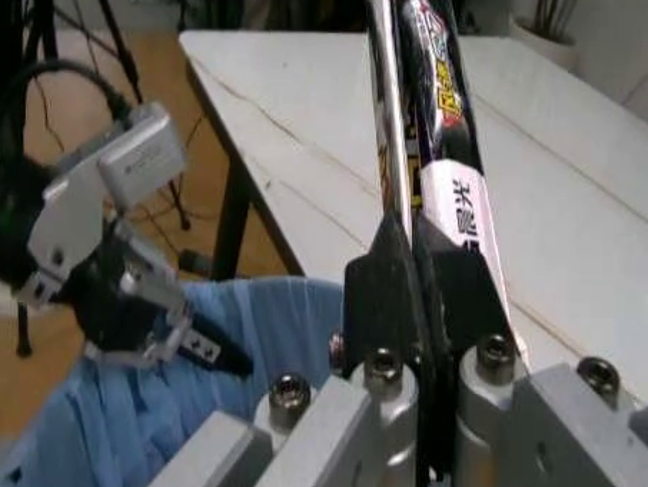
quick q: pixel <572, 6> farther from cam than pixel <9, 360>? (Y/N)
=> Y
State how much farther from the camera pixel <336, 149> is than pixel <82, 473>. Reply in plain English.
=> With pixel <82, 473> set to zero depth, pixel <336, 149> sits at 12.7 inches.
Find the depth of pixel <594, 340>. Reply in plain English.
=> Along the camera's viewing axis, pixel <594, 340> is 16.3 inches out.
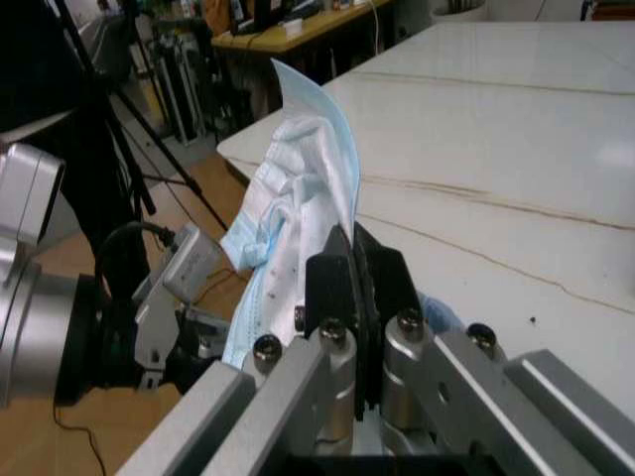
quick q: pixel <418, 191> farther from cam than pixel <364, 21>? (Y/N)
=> N
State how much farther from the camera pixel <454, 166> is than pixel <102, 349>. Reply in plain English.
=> With pixel <102, 349> set to zero depth, pixel <454, 166> sits at 9.7 inches.
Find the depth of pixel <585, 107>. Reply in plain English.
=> Along the camera's viewing axis, pixel <585, 107> is 19.7 inches out.
